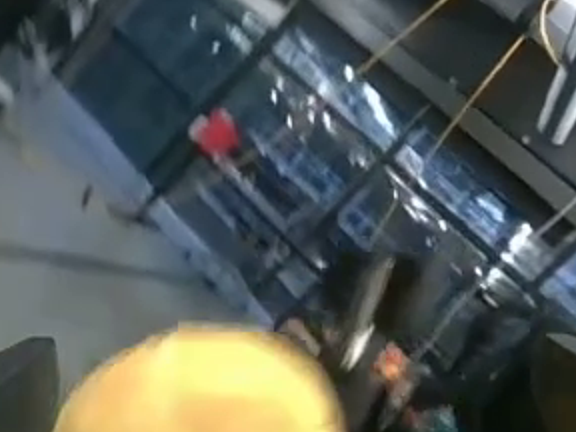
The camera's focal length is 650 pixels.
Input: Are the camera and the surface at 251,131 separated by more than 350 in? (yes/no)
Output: no
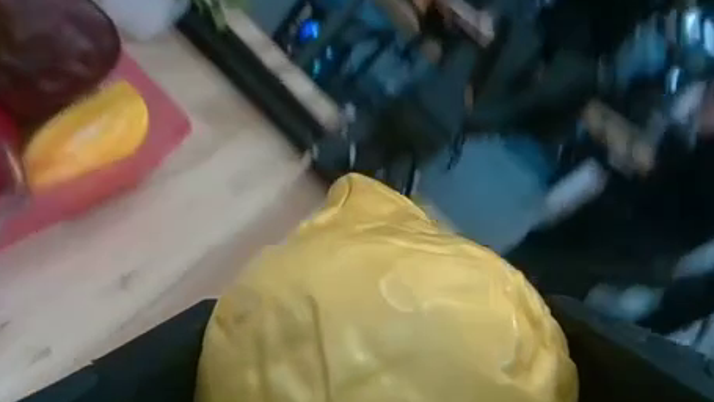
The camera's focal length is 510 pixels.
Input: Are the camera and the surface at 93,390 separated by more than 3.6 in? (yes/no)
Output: no
